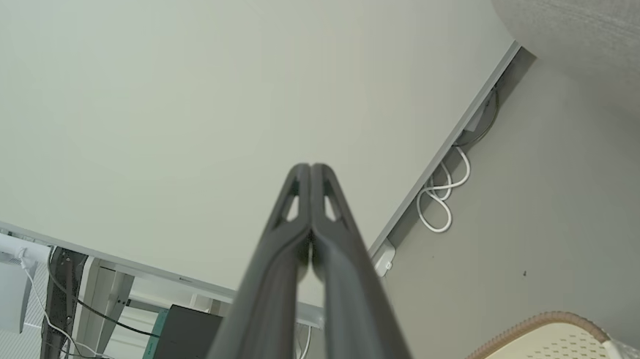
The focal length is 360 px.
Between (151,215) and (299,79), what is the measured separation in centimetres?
49.0

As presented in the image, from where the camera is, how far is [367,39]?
675mm

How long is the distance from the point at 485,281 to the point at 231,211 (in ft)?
1.87

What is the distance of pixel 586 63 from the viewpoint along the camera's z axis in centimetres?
27.7

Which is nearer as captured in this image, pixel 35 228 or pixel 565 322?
pixel 565 322

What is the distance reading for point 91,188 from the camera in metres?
0.81

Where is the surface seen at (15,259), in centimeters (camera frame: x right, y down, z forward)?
(-95.3, 25.1, 109.4)

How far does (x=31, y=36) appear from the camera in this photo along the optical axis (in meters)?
0.63

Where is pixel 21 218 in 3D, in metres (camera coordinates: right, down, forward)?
(-0.726, 0.095, 0.846)

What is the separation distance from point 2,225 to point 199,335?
4.887 ft

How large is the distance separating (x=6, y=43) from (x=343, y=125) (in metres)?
0.67

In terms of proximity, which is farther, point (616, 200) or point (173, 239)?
point (173, 239)

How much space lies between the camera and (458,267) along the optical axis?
0.76 m

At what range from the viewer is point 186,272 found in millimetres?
976

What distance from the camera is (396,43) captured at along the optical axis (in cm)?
68.2

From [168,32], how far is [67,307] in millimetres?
944

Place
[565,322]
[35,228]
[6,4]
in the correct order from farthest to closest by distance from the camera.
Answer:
[35,228]
[6,4]
[565,322]

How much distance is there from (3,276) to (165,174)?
0.82 metres

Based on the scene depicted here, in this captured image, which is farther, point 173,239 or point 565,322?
point 173,239

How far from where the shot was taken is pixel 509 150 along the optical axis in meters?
0.73

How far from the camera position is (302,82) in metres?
0.71

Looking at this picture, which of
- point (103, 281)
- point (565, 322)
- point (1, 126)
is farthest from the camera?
point (103, 281)

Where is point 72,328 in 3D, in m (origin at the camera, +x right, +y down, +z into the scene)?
(-0.801, 0.483, 1.150)
